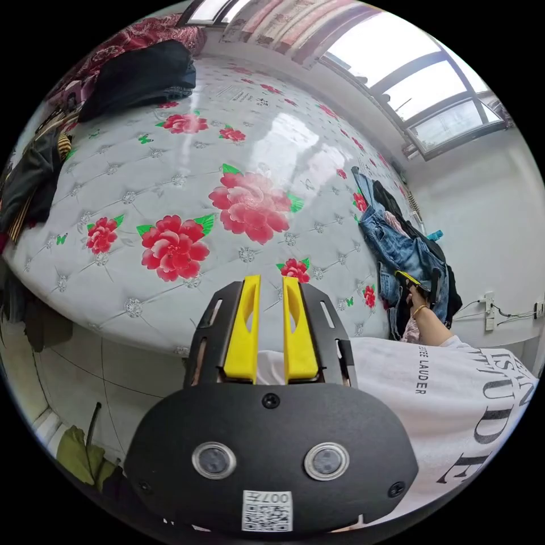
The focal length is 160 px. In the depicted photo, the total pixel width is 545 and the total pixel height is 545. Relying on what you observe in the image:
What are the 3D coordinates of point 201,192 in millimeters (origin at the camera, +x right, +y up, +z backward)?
(-158, 181, -294)

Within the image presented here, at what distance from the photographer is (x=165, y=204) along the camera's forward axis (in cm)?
25.5

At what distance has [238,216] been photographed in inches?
12.78

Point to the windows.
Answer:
(431, 85)

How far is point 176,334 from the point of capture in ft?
0.752

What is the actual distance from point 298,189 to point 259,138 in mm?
231

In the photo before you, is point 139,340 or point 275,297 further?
point 275,297

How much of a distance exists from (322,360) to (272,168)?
484 mm

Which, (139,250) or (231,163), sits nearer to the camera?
(139,250)

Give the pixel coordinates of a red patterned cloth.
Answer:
(158, 31)

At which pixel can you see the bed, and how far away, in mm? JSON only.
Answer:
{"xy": [170, 170], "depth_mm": 267}

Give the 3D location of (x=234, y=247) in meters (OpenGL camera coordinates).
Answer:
(-0.081, 0.058, -0.307)

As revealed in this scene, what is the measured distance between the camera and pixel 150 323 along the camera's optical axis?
213 millimetres

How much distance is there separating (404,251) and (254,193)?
696 millimetres

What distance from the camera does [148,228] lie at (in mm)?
235

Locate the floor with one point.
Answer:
(85, 375)

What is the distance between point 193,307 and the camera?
0.826 ft

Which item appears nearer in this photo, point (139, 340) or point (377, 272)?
point (139, 340)

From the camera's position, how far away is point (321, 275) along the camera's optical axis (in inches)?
15.64

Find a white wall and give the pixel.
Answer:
[487,216]

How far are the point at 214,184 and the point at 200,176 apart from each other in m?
0.040

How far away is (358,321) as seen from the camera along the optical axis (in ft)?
1.446
